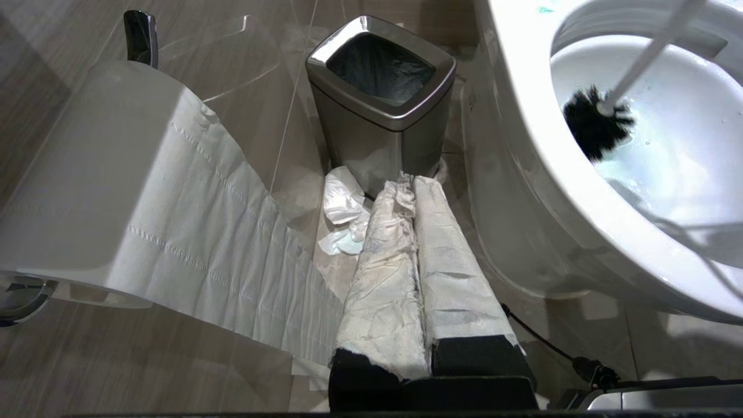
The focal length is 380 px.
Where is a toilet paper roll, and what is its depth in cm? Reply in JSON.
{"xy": [86, 174], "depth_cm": 15.2}
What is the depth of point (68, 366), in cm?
22.5
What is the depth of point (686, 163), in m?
0.52
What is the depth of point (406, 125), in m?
0.58
